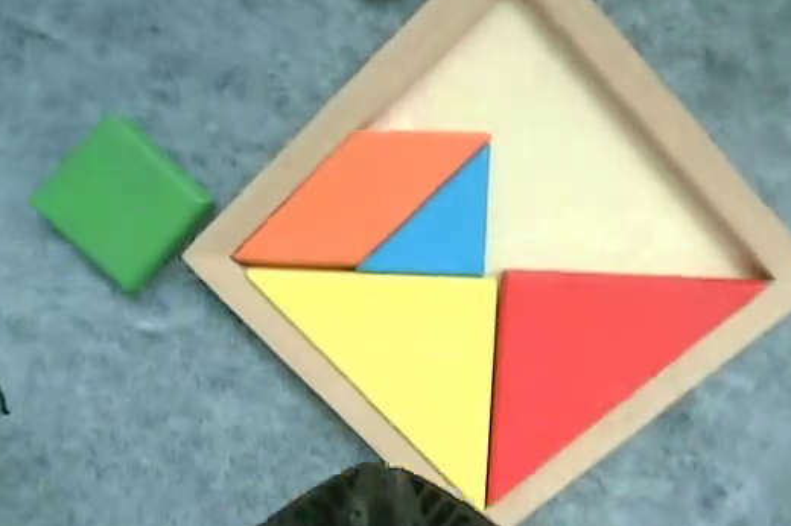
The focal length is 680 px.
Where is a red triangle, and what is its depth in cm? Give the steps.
Location: (584, 338)
Opposite edges: (530, 273), (627, 395)
Apparent size = √((627 − 530)² + (395 − 273)²) = 156 px
True size ≈ 4.3 cm
Depth = focal length × true size / apparent size = 680 × 4.3 / 156 = 18.7 cm
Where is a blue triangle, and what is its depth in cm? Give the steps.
Location: (441, 239)
Opposite edges: (422, 206), (483, 270)
Apparent size = √((483 − 422)² + (270 − 206)²) = 88 px
True size ≈ 2.3 cm
Depth = focal length × true size / apparent size = 680 × 2.3 / 88 = 17.8 cm
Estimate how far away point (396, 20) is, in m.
0.176
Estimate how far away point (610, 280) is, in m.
0.178
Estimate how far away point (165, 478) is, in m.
0.212
